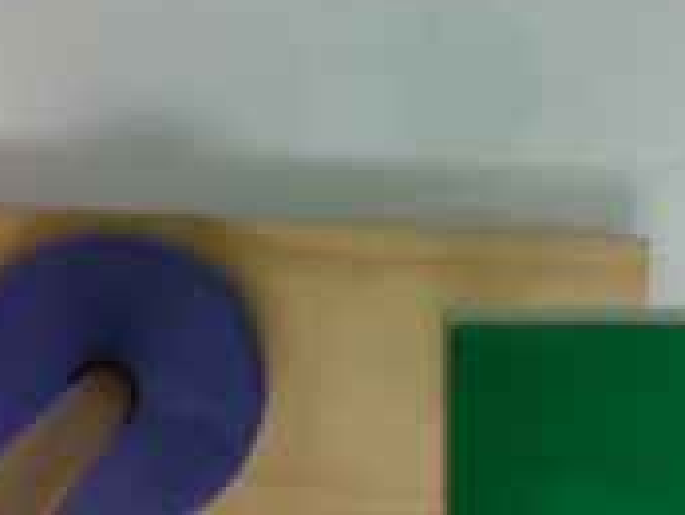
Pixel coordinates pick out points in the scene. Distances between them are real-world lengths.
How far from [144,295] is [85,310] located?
0.014 m

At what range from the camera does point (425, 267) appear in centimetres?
31.4

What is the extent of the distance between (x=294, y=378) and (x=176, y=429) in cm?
3.5

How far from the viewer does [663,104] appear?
1.090ft

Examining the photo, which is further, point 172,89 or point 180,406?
point 172,89

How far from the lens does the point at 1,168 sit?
1.090ft

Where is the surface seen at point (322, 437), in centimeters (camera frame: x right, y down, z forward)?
(-0.5, 4.7, 31.8)

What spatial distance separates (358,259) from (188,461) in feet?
0.216

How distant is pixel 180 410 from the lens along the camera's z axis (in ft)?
0.974

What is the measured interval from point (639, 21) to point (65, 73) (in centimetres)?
15.7

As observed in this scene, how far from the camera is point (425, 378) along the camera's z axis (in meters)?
0.317

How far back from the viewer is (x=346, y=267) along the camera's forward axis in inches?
12.37

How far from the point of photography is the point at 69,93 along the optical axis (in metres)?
0.331

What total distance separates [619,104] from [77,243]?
150 mm

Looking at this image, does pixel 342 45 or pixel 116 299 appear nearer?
pixel 116 299

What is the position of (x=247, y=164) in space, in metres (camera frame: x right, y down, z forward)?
(-0.026, -0.025, 0.333)

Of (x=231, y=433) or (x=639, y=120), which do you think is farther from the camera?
(x=639, y=120)

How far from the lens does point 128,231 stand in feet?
0.987

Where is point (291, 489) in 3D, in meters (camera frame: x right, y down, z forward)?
(-0.013, 0.060, 0.319)

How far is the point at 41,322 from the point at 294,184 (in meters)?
0.079

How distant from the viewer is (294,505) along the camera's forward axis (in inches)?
12.58
